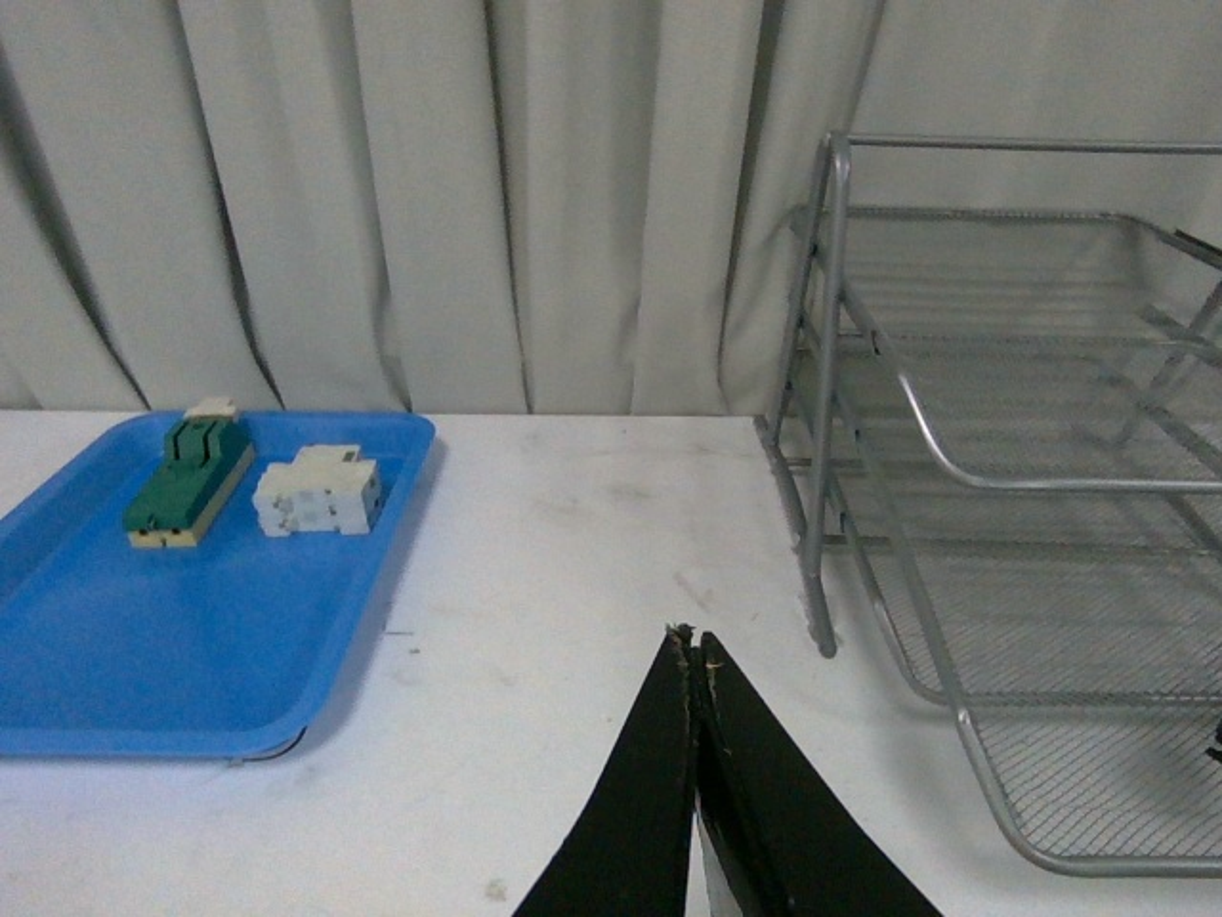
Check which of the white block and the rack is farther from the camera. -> Between the white block and the rack, the greater distance from the camera belongs to the white block.
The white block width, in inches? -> The true width of the white block is 3.3 in.
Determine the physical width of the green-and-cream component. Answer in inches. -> The span of the green-and-cream component from edge to edge is 2.3 in.
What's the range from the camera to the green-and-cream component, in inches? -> In camera coordinates, the green-and-cream component has a depth of 21.7 in.
